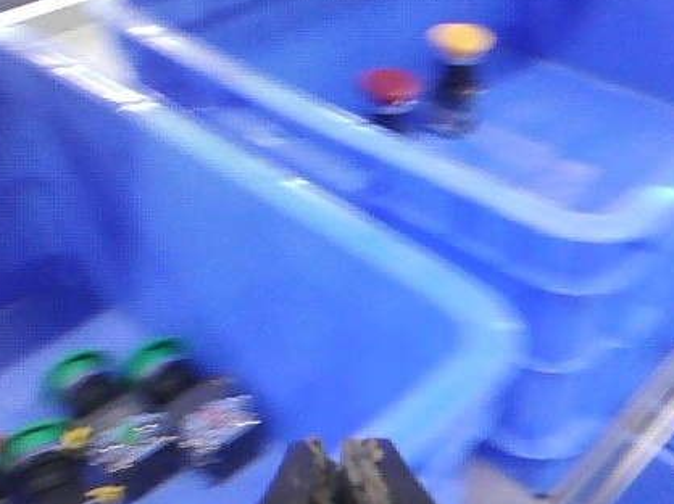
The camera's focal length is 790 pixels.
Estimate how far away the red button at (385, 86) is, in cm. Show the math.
True size: about 4.0 cm
Endpoints: (361, 86), (421, 86)
Apparent size = 421 - 361 = 60 px
Depth = focal length * true size / apparent size = 790 * 4.0 / 60 = 52.7 cm
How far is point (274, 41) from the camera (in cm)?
52.7
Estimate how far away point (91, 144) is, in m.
0.385
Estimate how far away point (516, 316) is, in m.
0.324
